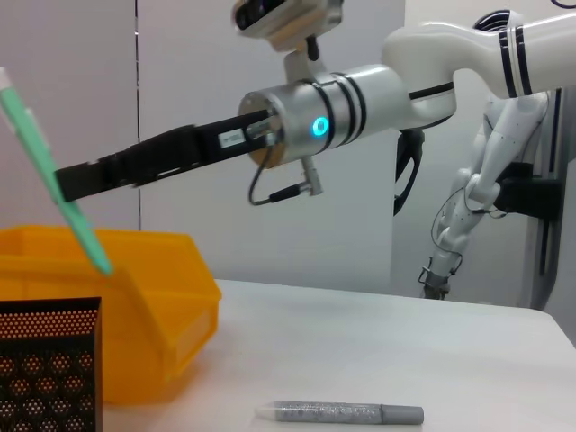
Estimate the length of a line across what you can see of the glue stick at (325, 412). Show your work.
Physical size: about 13.1 cm
Opposite edges: (256, 410), (423, 416)
Apparent size = sqrt((423 - 256)^2 + (416 - 410)^2) = 167 px
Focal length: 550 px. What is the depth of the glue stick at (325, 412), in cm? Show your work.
Depth = focal length * physical size / apparent size = 550 * 13.1 / 167 = 43.1 cm
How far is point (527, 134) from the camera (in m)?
1.736
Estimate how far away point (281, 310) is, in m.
0.699
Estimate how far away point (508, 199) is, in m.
1.849
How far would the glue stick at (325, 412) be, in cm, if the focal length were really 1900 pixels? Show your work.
Depth = focal length * physical size / apparent size = 1900 * 13.1 / 167 = 149.0 cm
